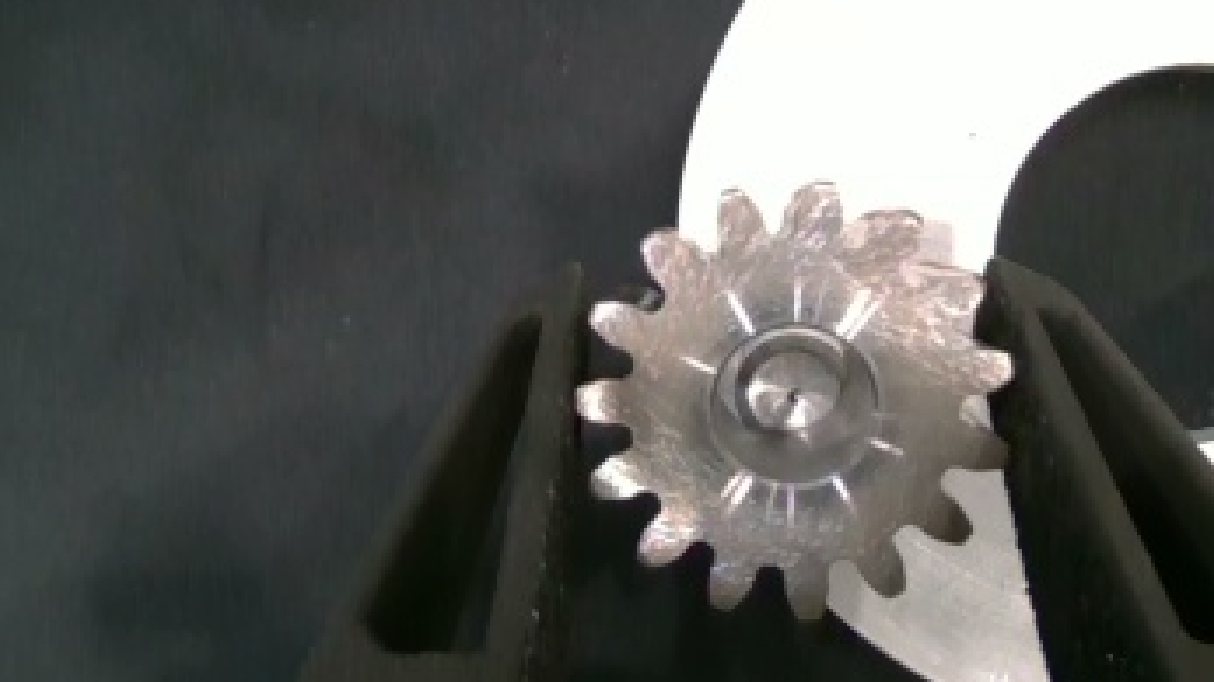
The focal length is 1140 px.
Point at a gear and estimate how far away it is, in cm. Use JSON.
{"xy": [809, 382], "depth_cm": 10.8}
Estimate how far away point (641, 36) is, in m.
0.161
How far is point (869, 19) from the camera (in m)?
0.147
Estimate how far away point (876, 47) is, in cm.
14.7
